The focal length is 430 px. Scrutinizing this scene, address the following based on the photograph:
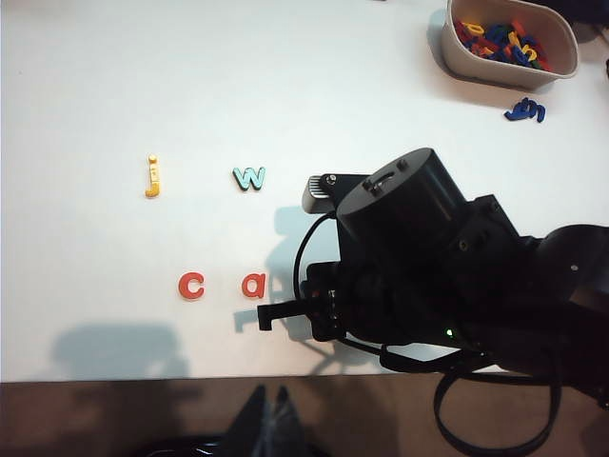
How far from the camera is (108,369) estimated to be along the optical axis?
36.1cm

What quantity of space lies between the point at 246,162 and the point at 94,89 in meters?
0.165

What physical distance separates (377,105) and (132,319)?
35.5 cm

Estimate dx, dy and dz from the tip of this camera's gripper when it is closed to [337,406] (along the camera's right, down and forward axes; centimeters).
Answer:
(6.5, 36.3, 88.9)

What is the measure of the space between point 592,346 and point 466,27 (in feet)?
1.733

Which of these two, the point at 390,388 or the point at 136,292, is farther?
the point at 390,388

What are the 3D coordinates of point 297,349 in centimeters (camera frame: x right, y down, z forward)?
(-1.4, 11.3, 40.5)

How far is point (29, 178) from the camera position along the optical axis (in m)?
0.393

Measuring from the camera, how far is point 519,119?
1.866 feet

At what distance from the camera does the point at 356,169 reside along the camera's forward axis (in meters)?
0.483

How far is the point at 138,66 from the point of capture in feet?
1.493

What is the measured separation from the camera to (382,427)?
0.992 m

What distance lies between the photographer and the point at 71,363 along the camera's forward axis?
356 millimetres

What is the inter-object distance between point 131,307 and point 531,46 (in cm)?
59.6

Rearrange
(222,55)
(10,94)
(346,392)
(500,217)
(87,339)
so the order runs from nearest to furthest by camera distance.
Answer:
1. (500,217)
2. (87,339)
3. (10,94)
4. (222,55)
5. (346,392)

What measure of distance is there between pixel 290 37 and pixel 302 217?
228mm

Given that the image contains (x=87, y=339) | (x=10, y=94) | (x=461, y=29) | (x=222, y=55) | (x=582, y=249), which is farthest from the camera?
(x=461, y=29)

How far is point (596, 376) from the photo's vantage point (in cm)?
16.6

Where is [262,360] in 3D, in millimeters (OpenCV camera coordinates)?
(-46, 119, 394)

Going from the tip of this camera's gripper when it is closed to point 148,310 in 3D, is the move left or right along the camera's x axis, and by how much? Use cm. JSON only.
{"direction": "left", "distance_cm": 13.6}

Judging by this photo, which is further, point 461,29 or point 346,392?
point 346,392

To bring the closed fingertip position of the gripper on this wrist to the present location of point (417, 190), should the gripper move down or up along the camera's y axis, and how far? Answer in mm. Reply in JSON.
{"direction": "up", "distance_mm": 56}

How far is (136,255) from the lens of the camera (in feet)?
1.296

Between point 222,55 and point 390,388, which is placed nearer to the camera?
point 222,55

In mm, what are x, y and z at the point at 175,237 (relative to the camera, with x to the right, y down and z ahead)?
(-129, 7, 409)

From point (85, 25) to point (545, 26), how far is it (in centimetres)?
57.2

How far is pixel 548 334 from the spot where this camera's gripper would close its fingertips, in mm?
133
